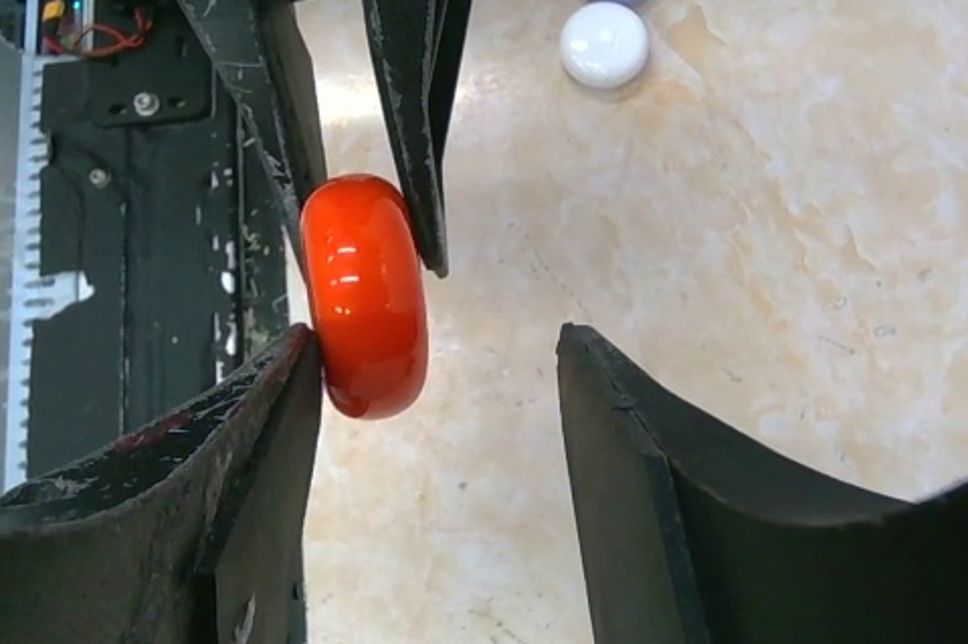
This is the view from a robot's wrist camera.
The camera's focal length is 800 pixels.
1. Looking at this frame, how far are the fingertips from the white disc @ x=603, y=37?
0.318m
